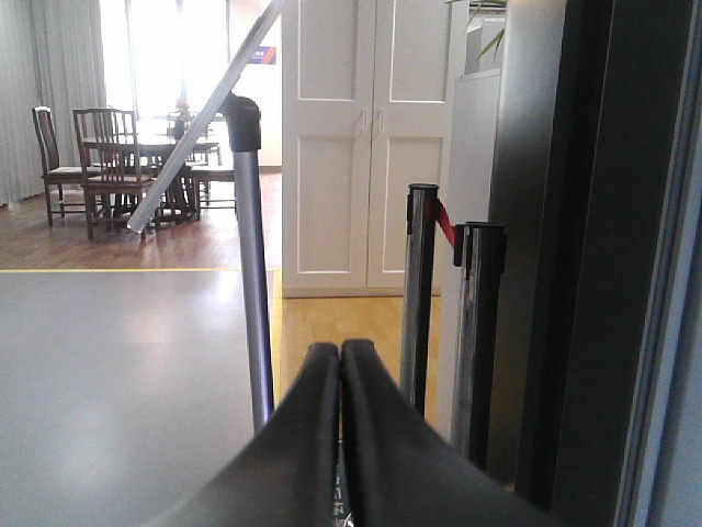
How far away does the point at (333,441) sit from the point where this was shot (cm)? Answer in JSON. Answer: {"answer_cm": 8.2}
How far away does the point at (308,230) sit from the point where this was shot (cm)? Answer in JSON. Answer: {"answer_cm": 239.5}
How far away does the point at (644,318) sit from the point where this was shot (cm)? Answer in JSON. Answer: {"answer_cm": 32.9}
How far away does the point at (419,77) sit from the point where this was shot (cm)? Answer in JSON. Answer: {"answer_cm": 229.3}
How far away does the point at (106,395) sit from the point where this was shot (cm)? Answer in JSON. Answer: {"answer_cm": 186.4}
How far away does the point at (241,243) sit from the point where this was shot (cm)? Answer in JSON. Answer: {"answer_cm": 57.4}
